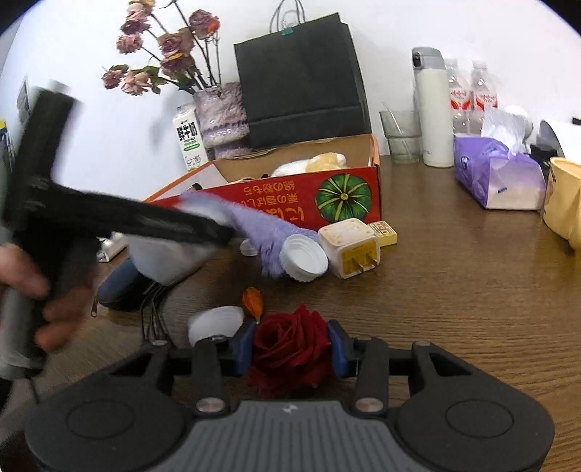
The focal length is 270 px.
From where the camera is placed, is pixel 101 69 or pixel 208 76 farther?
pixel 101 69

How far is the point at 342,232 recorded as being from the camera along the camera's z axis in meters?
0.222

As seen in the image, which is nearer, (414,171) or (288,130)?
(414,171)

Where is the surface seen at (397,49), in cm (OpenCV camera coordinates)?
(22.6, -45.8, 41.5)

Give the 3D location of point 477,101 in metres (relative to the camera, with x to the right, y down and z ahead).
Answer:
(0.375, -0.325, 0.379)

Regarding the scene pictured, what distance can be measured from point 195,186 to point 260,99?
235 mm

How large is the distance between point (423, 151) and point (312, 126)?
225mm

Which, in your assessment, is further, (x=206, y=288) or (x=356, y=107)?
(x=356, y=107)

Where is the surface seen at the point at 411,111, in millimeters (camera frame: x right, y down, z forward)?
(256, -323, 477)

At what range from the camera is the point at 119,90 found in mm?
694

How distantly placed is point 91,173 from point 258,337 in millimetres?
1375

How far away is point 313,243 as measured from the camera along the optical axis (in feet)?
0.742

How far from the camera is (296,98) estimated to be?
1.548ft

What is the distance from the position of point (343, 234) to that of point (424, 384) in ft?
0.542

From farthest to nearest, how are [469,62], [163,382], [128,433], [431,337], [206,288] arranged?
[469,62] → [206,288] → [431,337] → [163,382] → [128,433]

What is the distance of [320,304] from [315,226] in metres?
0.117

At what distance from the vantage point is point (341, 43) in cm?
36.8

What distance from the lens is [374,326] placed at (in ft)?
0.567

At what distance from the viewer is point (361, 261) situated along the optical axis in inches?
8.51

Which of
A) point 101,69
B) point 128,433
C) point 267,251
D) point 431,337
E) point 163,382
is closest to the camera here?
point 128,433

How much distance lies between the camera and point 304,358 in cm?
11.3

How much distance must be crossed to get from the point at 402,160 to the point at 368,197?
0.961ft

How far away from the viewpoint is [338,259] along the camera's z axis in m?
0.209
